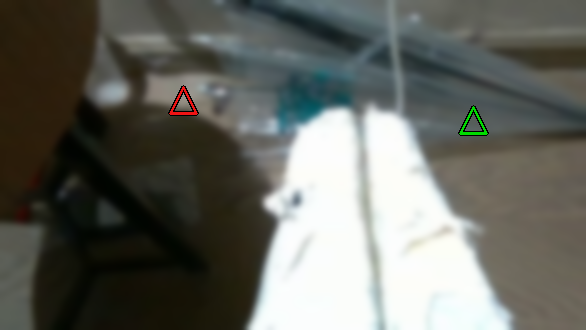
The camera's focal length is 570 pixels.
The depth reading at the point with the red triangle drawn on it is 864 millimetres.
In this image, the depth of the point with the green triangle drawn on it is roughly 759 millimetres.
